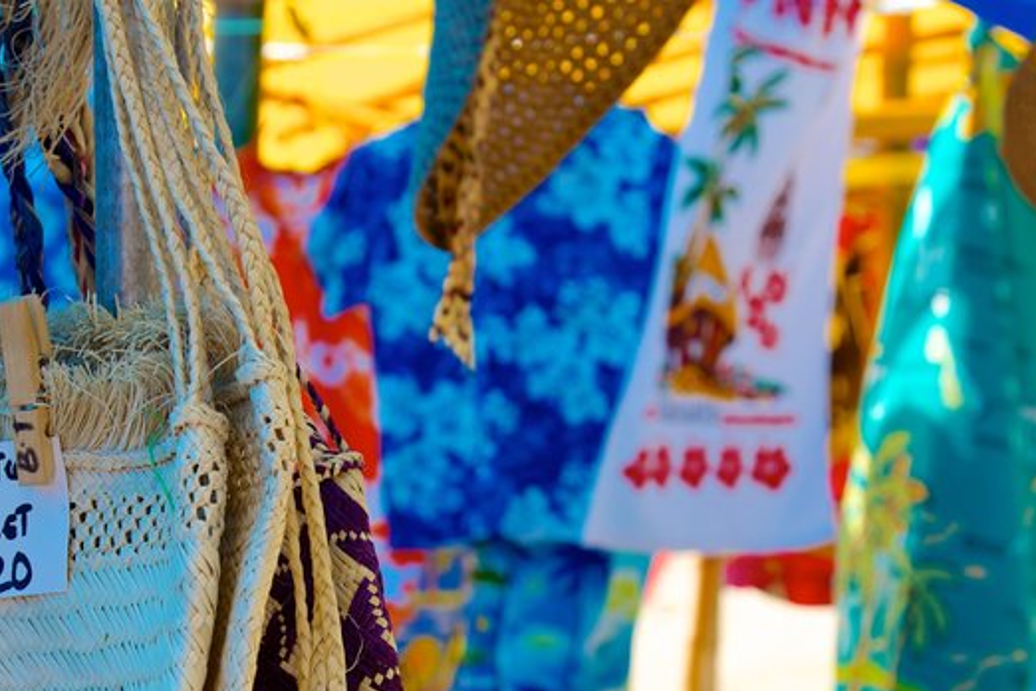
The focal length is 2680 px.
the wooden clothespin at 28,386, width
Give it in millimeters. around 13 mm
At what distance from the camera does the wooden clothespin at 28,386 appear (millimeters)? around 1034 mm
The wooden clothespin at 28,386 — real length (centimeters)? around 7 cm
